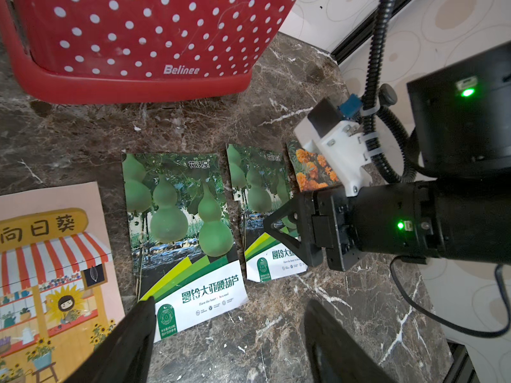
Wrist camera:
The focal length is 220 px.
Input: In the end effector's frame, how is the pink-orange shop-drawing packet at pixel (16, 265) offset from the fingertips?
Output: left: 0.161 metres, down: 0.033 metres, forward: 0.060 metres
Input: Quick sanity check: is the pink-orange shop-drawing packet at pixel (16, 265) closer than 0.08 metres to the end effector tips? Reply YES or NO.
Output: NO
